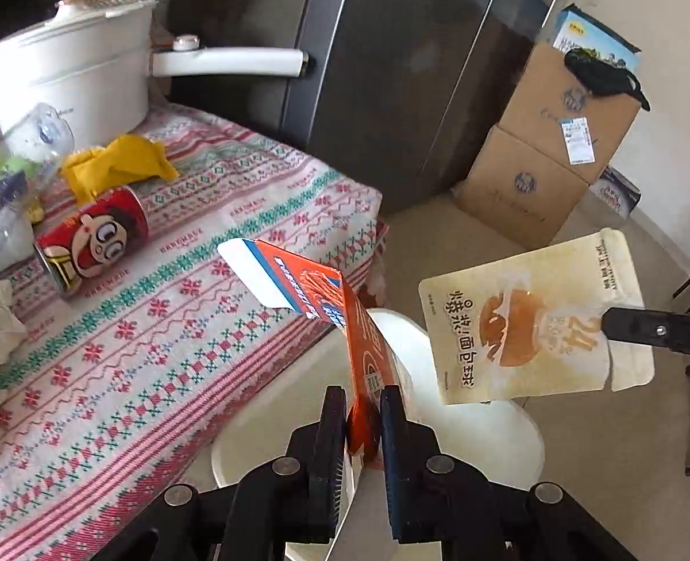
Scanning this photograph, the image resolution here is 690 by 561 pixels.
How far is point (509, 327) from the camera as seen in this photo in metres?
0.192

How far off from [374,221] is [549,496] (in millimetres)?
265

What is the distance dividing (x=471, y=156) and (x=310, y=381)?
100.7cm

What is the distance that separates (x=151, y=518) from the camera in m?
0.053

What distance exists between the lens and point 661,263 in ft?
4.777

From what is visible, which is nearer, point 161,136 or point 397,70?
point 161,136

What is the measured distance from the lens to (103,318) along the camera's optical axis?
0.643 ft

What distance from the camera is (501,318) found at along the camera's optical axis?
0.642 ft

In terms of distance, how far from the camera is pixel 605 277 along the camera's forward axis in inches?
6.21

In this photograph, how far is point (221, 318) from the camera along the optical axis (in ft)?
0.711

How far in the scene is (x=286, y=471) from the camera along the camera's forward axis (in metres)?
0.072

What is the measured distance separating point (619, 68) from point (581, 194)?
0.387m

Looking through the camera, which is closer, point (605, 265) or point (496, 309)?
point (605, 265)

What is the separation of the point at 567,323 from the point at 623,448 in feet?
2.385

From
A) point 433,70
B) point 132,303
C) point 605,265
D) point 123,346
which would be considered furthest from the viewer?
point 433,70

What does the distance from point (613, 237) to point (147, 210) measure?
351 millimetres

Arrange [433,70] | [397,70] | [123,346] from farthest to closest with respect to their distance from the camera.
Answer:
[433,70] → [397,70] → [123,346]

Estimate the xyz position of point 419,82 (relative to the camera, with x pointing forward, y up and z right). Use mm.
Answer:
(577, 374, 133)

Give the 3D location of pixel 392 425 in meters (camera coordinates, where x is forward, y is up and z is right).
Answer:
(0.094, -0.041, 0.013)

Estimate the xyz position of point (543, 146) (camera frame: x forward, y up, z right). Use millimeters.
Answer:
(792, 373, 524)

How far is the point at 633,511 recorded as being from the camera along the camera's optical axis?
43.5 cm

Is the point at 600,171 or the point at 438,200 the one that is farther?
the point at 438,200

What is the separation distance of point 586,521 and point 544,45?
98.7cm
